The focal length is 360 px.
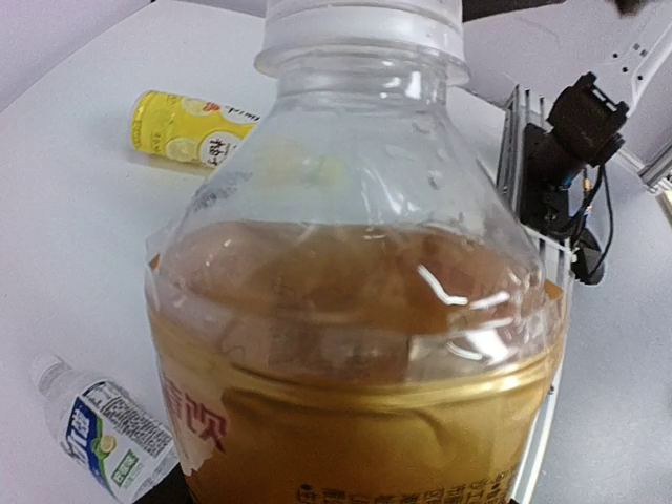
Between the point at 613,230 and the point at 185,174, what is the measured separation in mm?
559

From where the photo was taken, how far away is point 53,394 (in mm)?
186

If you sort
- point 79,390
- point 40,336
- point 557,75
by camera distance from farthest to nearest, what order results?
point 557,75, point 40,336, point 79,390

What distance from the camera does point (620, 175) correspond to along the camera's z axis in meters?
0.461

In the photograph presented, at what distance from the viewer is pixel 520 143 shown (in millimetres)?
433

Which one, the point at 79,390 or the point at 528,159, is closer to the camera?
the point at 79,390

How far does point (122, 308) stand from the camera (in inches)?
10.80

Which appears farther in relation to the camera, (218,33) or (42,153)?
(218,33)

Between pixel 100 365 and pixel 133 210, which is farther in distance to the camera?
pixel 133 210

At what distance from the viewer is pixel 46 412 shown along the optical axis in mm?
177

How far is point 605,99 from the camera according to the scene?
10.57 inches

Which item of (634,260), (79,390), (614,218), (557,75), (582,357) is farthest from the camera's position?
(557,75)

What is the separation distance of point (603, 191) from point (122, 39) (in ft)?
2.705

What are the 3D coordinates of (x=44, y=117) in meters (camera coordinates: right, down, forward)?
(-0.399, -0.183, 0.375)

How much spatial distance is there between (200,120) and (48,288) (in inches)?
8.63

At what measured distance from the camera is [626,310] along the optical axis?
0.332 meters

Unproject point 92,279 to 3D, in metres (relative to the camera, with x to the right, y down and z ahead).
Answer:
(-0.216, 0.031, 0.282)

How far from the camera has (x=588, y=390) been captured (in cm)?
27.8

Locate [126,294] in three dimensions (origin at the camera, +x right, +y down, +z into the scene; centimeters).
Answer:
(-17.6, 4.3, 28.1)

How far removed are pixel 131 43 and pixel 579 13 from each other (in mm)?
703

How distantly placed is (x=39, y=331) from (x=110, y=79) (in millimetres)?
371

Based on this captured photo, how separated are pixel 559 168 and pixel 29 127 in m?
0.701

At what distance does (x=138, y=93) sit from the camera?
40.9 cm
